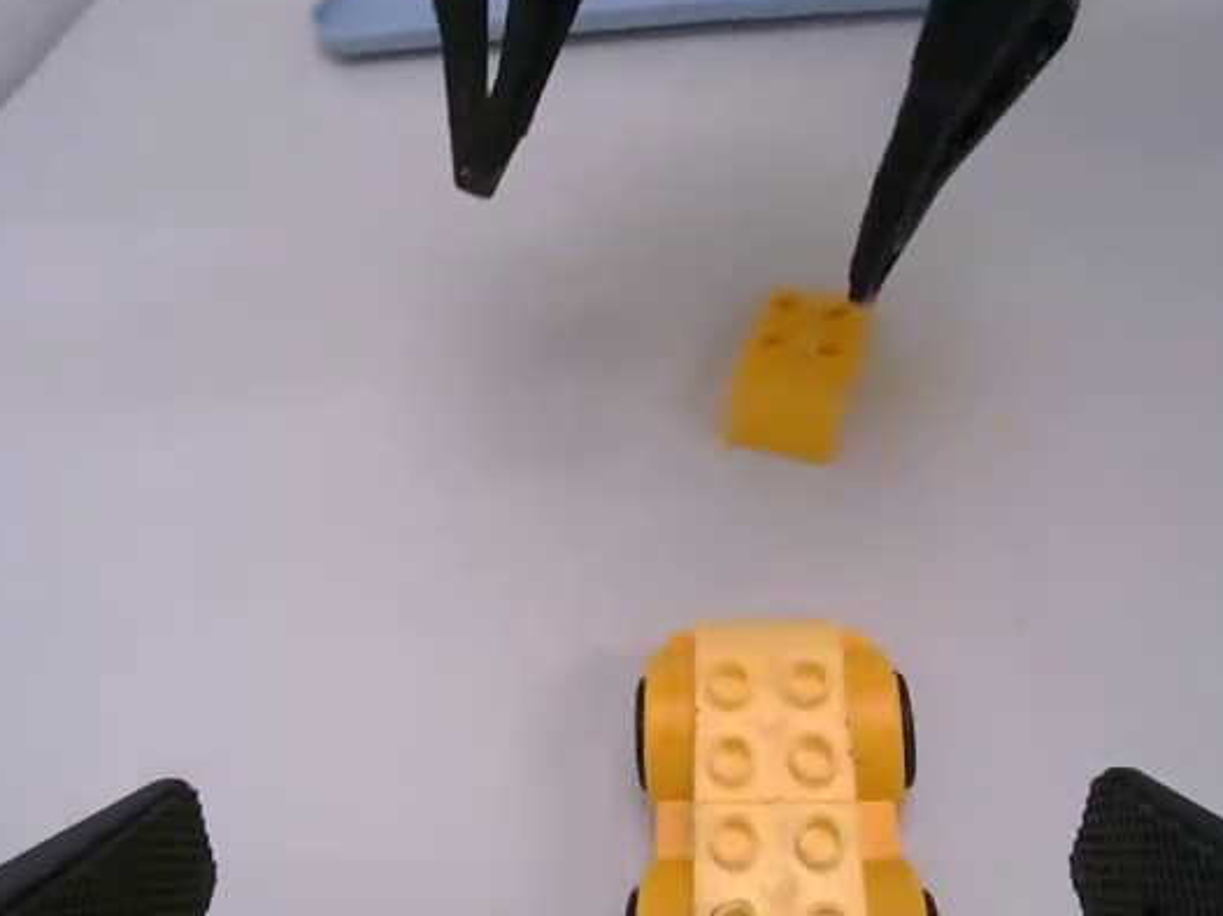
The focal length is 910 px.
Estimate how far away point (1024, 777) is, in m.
0.21
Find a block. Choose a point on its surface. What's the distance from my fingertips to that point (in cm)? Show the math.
Where the fingertips would meet: pixel (645, 826), depth ~ 9.5 cm
Block: pixel (800, 377), depth ~ 26.1 cm
Ahead = object depth - fingertip depth = 26.1 - 9.5 = 16.6 cm
Right of the fingertips ~ 4.6 cm
Down from the fingertips ~ -6.9 cm
Straight-line distance = sqrt(ahead**2 + right**2 + down**2) = sqrt(16.6**2 + 4.6**2 + (-6.9)**2) = 18.6 cm
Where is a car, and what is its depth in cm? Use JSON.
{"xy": [787, 852], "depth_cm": 17.2}
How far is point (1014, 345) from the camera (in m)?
0.29
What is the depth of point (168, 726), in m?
0.25
